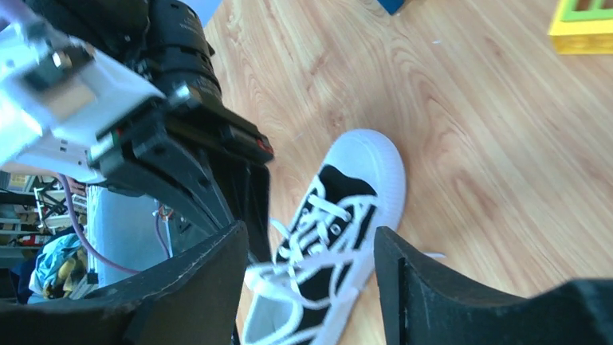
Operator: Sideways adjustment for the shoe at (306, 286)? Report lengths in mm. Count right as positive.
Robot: -9
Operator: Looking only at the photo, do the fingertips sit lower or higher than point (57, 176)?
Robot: lower
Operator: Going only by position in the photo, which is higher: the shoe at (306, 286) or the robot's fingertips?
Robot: the robot's fingertips
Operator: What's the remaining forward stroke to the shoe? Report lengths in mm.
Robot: 46
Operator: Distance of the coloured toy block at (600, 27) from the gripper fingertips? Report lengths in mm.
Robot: 235
